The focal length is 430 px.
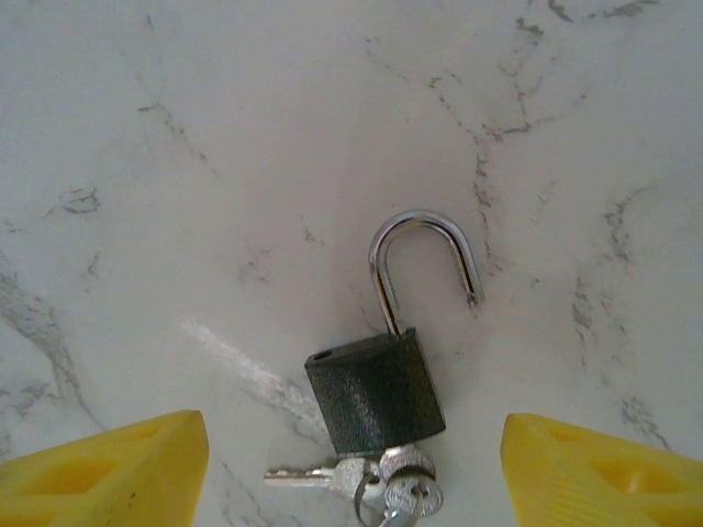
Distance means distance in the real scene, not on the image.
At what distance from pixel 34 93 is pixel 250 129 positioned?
0.226 ft

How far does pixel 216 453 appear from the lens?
14.0 centimetres

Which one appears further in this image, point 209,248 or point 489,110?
point 209,248

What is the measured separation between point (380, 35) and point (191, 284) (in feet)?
0.287

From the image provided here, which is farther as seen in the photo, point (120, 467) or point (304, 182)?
point (304, 182)

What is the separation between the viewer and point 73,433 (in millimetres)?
149

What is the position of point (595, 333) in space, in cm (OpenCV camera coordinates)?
(6.4, 1.7, 11.2)

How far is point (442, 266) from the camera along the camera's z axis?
0.116 metres

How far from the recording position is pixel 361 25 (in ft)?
0.356

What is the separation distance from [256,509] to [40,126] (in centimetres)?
13.8

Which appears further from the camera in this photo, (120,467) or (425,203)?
(425,203)

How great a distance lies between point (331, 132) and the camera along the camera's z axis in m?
0.115

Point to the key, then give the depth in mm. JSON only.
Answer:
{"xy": [299, 475], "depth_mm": 135}

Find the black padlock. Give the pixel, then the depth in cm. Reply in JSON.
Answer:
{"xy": [376, 391], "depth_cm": 11.2}

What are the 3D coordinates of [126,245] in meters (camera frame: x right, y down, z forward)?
(-0.069, -0.007, 0.132)

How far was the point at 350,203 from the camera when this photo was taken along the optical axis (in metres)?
0.117

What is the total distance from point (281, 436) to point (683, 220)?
12.5cm

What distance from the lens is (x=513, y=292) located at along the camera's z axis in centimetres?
11.4

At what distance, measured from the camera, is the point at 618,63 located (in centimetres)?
10.0
